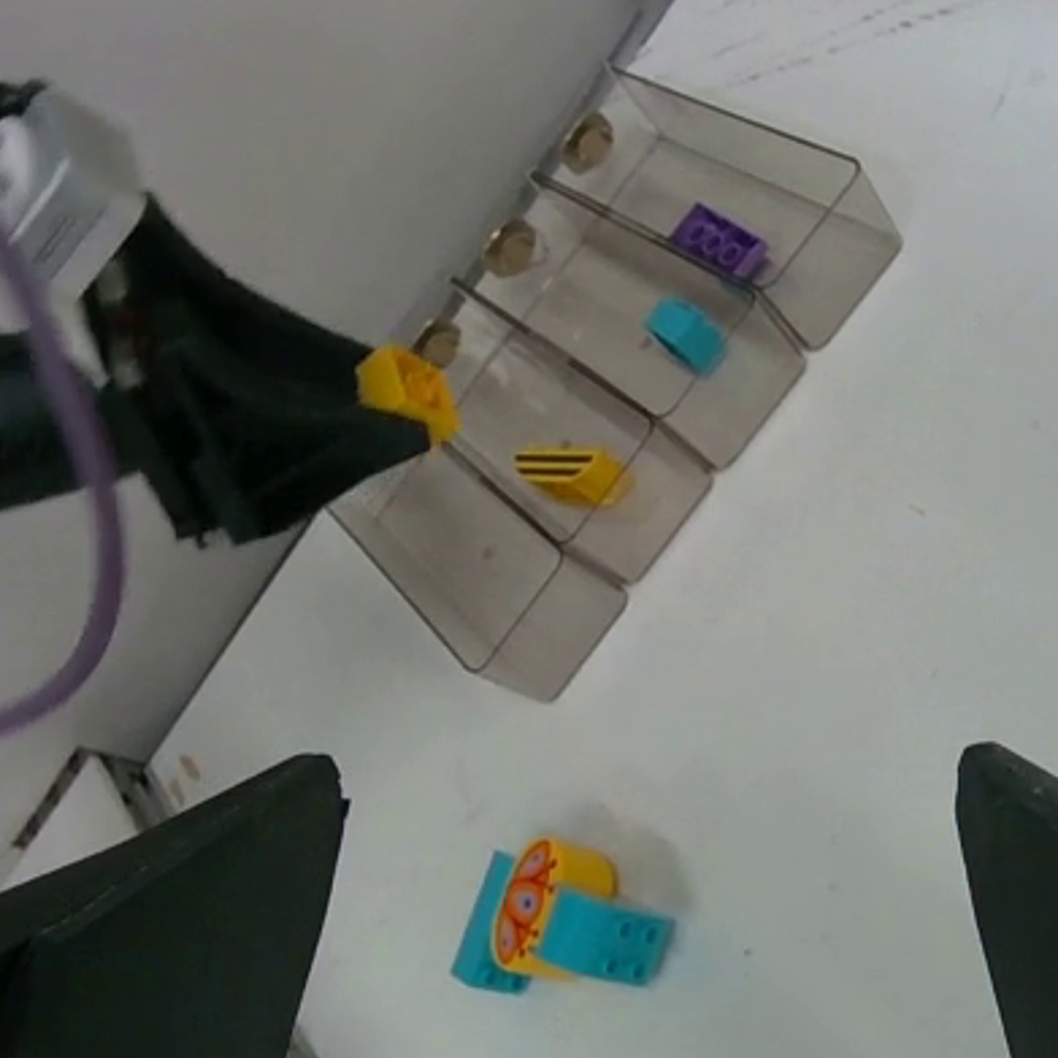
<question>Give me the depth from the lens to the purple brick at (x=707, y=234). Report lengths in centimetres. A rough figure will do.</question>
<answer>60 cm</answer>
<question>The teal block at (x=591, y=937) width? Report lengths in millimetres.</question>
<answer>32 mm</answer>
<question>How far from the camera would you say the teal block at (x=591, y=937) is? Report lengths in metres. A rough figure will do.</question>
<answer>0.46 m</answer>
